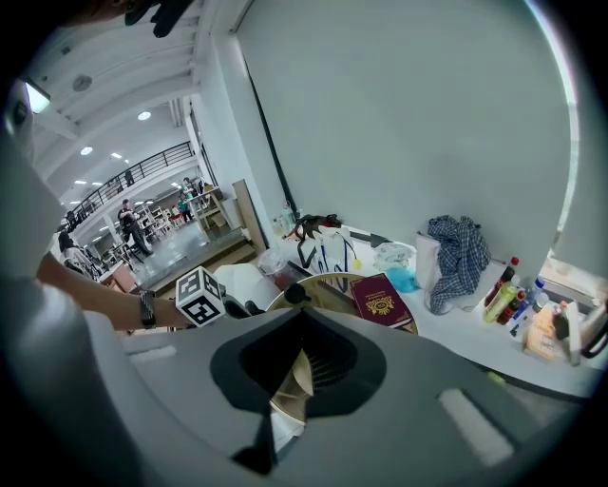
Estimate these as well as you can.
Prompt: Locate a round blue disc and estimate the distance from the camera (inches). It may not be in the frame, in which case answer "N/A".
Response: N/A

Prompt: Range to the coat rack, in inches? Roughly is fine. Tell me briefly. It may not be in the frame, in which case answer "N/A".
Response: N/A

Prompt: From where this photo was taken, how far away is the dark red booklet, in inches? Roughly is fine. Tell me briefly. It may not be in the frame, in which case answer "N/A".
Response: That's 18 inches.

